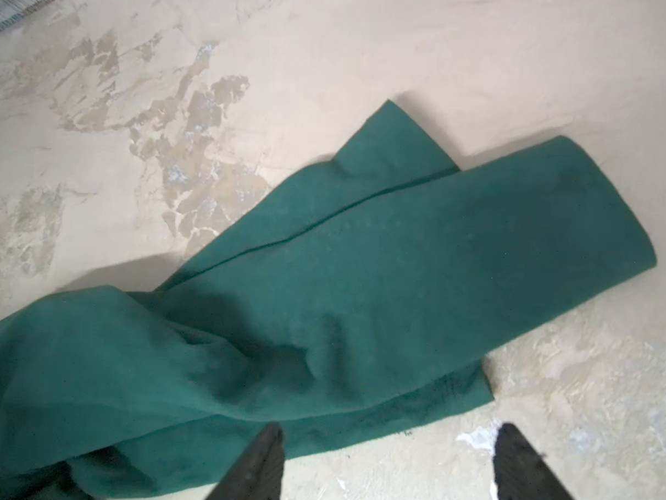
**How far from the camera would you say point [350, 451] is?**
206 millimetres

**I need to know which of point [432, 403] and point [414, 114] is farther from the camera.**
Point [414, 114]

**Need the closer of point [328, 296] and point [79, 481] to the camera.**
Point [328, 296]

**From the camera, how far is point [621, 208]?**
154 millimetres

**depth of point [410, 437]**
191 millimetres

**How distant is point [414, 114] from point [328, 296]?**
116 millimetres

